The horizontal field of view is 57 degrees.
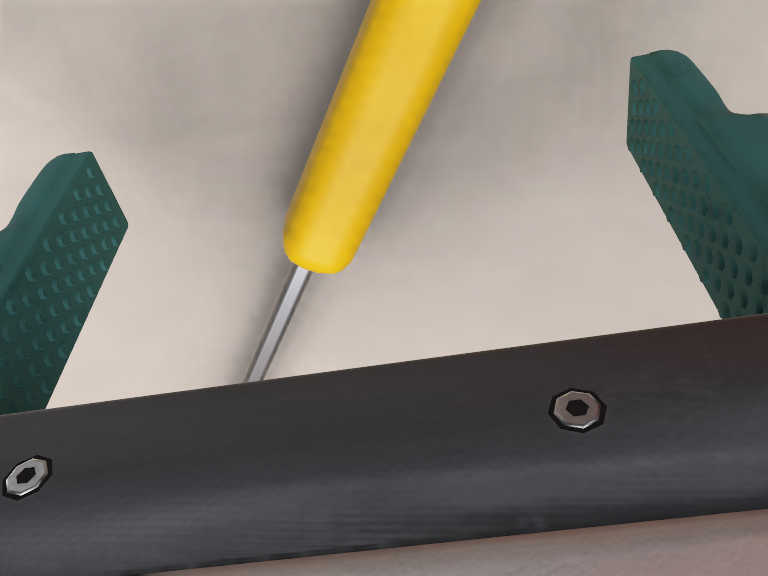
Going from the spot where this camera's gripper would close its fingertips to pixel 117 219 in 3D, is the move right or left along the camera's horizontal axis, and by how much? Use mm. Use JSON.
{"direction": "left", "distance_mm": 53}

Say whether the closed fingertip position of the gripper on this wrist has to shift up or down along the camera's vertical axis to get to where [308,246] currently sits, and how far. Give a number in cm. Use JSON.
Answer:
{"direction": "down", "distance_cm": 2.0}

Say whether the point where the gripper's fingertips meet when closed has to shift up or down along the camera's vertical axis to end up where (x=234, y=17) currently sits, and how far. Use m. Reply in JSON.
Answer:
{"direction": "up", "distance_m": 0.031}

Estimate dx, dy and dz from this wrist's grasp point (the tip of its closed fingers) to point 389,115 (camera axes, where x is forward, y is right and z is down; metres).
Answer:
(0.002, 0.006, -0.007)

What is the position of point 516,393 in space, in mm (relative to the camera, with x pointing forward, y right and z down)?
(63, 12, 9)

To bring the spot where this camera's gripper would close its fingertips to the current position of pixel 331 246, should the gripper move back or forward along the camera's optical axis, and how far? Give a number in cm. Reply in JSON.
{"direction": "forward", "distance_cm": 2.5}

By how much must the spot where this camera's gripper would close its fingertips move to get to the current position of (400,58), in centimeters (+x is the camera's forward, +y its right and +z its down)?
(-0.6, 0.9, -1.7)

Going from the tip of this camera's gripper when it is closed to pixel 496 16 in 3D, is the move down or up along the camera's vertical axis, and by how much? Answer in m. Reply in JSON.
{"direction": "up", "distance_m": 0.032}

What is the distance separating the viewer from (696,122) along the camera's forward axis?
0.115 meters

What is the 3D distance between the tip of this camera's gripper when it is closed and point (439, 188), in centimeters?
4.6

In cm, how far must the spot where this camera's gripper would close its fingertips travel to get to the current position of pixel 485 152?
4.7

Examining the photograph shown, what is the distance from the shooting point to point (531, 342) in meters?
0.230

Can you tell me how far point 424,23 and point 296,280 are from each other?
3.14 inches

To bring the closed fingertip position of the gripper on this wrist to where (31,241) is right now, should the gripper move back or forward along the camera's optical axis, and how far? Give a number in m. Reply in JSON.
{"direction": "back", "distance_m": 0.025}

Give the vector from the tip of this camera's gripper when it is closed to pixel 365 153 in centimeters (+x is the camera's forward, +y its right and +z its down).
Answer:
(0.8, 0.1, 0.0)

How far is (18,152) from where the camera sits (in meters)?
0.181

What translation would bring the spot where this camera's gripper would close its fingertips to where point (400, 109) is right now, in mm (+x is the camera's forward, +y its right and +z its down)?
(2, 9, -8)

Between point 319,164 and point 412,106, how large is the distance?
26mm

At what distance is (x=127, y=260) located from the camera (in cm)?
20.5

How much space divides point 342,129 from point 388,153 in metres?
0.012
